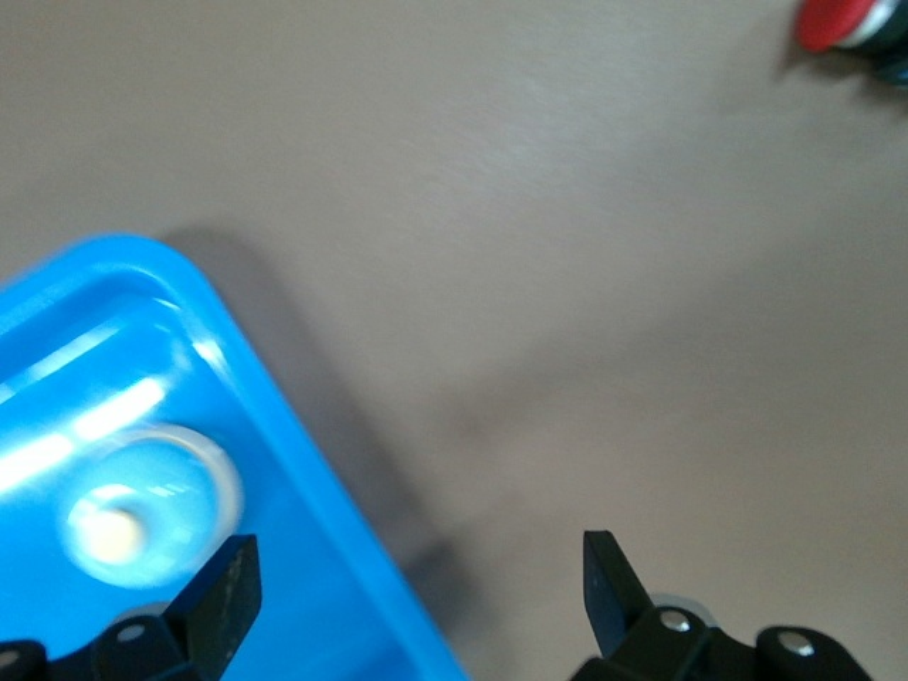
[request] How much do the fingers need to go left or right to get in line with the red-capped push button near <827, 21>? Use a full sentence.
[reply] Compared with the fingertips, the red-capped push button near <827, 21> sits off to the side by 16.3 centimeters to the right.
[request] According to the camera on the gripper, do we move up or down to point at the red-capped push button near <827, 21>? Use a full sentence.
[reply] Aiming the end effector at the red-capped push button near <827, 21> requires, in the camera image, a move up.
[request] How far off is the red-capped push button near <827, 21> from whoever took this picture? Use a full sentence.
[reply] From the look of it, the red-capped push button near <827, 21> is 22.3 centimeters from the camera.
